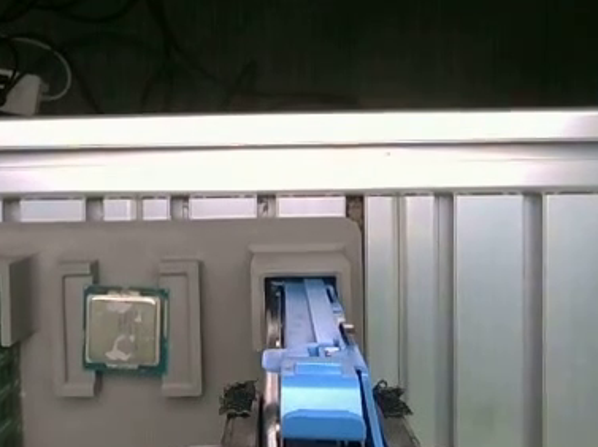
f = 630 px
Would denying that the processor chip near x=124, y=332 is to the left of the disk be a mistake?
yes
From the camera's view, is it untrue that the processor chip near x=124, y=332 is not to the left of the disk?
yes
